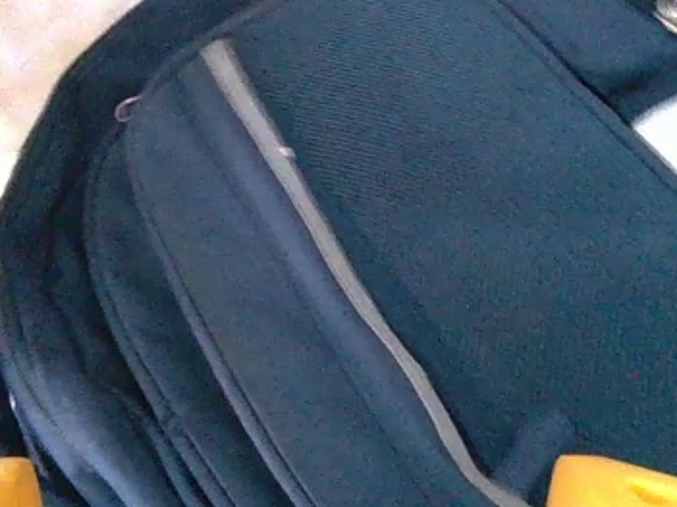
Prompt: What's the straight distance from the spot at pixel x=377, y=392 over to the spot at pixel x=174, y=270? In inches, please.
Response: 3.1 inches.

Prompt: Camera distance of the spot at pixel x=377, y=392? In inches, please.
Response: 9.6 inches.

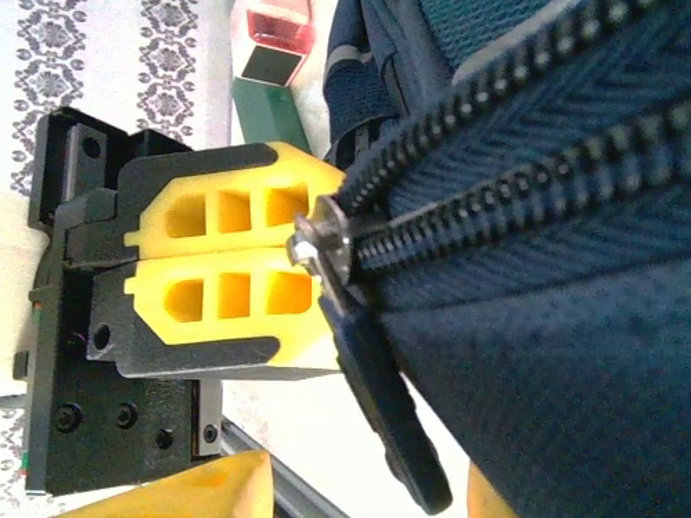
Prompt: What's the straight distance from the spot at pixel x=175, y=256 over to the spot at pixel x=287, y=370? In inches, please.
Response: 1.4 inches.

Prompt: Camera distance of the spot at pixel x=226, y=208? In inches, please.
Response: 4.9 inches.

